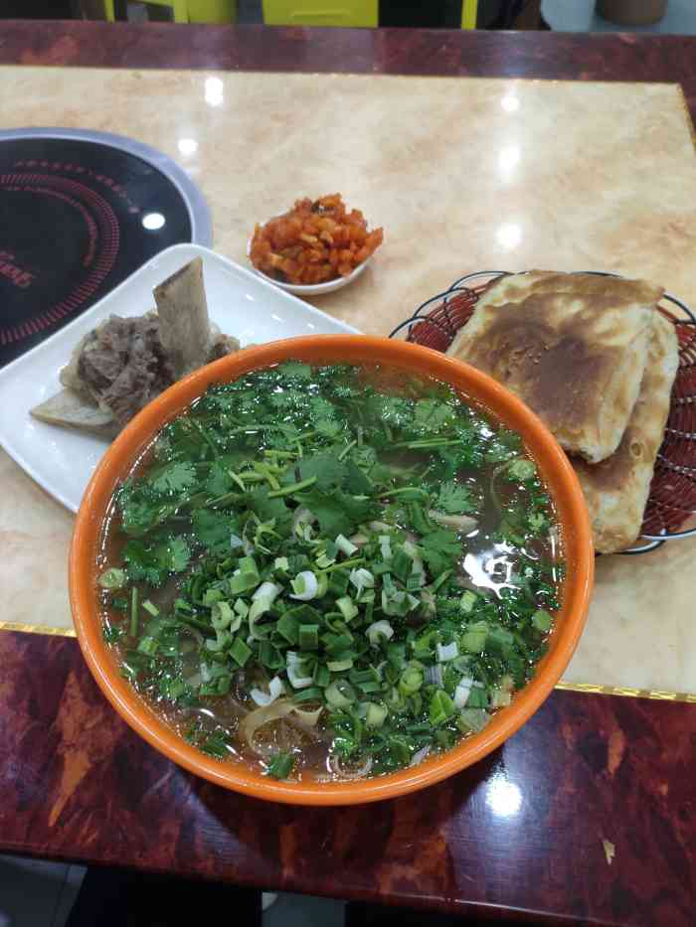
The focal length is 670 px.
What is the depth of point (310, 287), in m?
0.463
